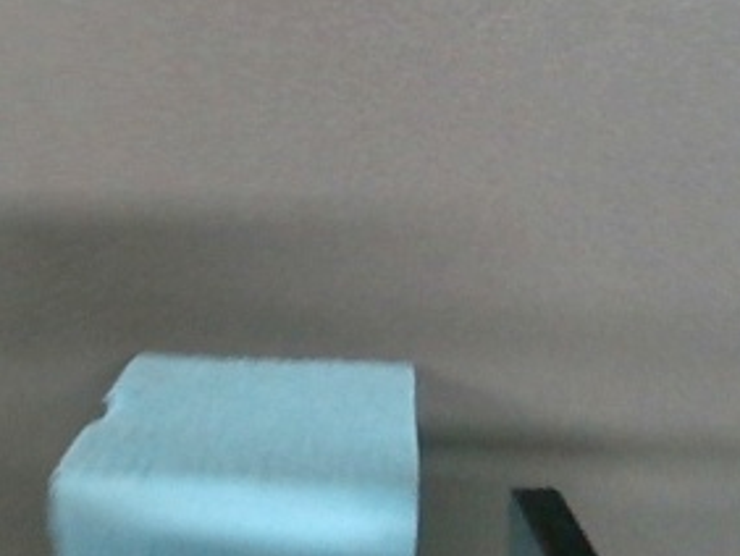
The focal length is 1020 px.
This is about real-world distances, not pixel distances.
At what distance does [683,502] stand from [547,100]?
8.7 cm

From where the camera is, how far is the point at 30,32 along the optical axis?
19.9 cm

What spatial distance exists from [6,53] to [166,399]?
7.8 cm

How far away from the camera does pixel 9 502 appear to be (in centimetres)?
22.3

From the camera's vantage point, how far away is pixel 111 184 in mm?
206

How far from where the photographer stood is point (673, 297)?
21.1 centimetres

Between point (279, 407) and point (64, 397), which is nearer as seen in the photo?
point (279, 407)

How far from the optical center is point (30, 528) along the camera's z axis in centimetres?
22.4

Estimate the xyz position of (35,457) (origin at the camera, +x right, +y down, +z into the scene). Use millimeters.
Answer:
(-73, 39, 220)

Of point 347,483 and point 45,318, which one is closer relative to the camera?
point 347,483

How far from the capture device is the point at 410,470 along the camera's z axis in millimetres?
165

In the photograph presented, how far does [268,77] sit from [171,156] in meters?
0.026

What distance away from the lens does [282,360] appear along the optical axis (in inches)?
8.45

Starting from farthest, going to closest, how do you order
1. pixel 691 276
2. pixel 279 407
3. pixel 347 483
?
1. pixel 691 276
2. pixel 279 407
3. pixel 347 483

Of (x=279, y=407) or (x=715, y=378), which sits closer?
(x=279, y=407)

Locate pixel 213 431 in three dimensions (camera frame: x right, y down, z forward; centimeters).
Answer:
(-2.7, 2.6, 17.7)

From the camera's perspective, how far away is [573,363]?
21.4cm

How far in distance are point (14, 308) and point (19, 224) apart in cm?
1.8

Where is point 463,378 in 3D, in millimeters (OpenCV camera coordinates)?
(18, 20, 215)

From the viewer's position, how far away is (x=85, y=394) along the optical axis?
0.217 m

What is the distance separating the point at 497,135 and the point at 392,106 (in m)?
0.021

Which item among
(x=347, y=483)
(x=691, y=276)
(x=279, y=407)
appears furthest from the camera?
(x=691, y=276)
